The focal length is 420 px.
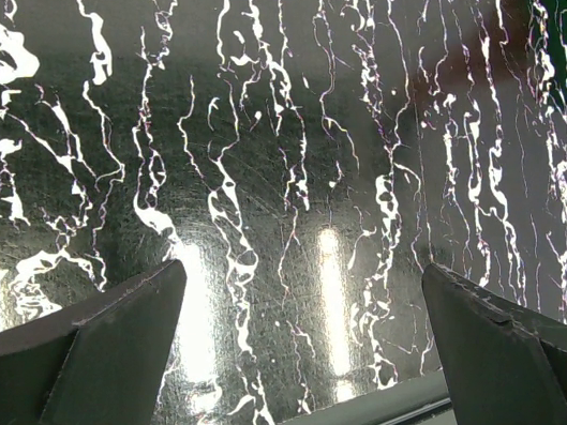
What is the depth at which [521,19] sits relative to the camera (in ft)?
1.734

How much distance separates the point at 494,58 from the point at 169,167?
0.417 meters

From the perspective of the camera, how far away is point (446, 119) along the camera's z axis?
45.1 cm

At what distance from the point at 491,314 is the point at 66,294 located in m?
0.273

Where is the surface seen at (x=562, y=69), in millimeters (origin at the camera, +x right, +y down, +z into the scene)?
(390, -201, 559)

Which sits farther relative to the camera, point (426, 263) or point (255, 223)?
point (426, 263)

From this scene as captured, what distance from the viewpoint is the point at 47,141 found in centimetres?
28.9

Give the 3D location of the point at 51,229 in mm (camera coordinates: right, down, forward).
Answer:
(-153, 11, 285)

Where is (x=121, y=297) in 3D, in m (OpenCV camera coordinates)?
(-0.040, 0.021, 0.105)

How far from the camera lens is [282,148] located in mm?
363

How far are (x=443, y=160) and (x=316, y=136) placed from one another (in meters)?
0.158

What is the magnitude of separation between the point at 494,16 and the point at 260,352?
0.485m

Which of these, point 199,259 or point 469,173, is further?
point 469,173

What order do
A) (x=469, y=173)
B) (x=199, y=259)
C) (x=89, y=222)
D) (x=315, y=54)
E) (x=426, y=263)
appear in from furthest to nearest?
(x=469, y=173), (x=426, y=263), (x=315, y=54), (x=199, y=259), (x=89, y=222)

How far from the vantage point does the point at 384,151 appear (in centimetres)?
41.0

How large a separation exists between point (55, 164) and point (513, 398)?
297 millimetres

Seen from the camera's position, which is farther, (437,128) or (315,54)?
(437,128)

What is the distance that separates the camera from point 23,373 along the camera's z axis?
67 millimetres

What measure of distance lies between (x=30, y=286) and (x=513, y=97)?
0.542m

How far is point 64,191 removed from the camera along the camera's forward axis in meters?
0.290

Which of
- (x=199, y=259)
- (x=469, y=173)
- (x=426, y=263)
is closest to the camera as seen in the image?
(x=199, y=259)

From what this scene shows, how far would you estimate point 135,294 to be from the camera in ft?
0.356

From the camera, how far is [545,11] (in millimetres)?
554
